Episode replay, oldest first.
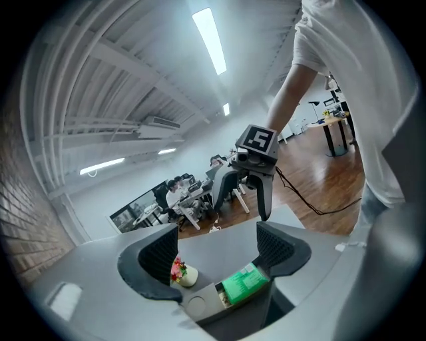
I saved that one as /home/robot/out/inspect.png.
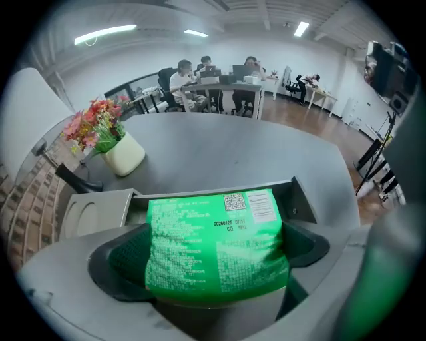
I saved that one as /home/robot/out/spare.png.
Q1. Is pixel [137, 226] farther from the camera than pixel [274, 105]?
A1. No

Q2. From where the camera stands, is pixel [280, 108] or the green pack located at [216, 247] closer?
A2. The green pack located at [216, 247]

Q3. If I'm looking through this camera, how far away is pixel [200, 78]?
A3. 101 cm

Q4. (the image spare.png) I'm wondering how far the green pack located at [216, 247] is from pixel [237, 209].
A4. 4 cm

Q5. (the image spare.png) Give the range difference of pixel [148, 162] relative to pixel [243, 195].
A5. 13 cm

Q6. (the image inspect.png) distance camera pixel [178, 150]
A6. 498 cm

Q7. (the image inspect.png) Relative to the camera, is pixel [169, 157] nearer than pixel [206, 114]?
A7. No

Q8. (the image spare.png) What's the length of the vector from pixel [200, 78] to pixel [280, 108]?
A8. 247 cm

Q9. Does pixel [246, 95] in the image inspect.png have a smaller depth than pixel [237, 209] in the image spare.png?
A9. No

